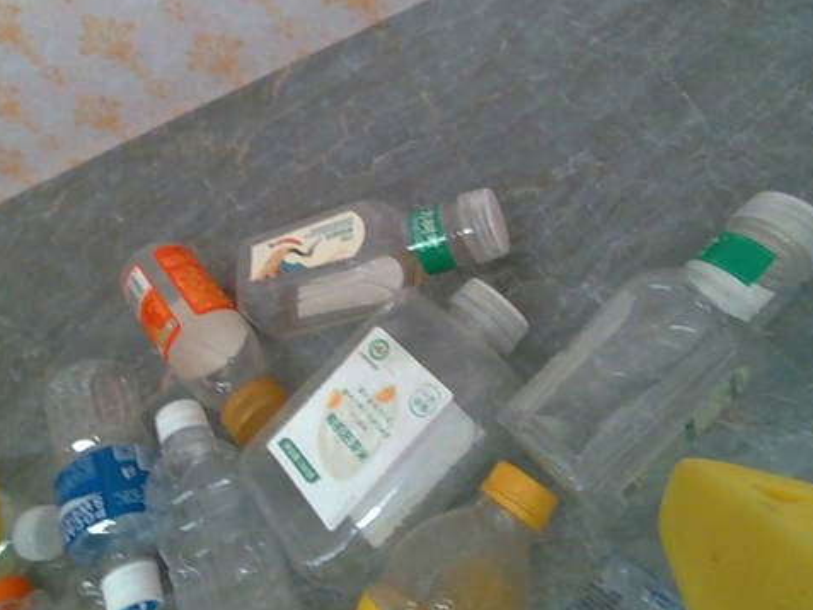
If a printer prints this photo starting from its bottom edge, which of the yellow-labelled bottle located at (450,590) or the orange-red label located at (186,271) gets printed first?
the yellow-labelled bottle
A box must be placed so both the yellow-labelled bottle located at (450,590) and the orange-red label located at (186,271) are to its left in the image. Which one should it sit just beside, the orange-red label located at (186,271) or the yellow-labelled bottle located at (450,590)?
the yellow-labelled bottle
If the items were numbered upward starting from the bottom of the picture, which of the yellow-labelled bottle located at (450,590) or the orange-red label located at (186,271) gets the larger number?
the orange-red label
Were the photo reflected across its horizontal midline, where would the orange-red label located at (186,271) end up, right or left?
left
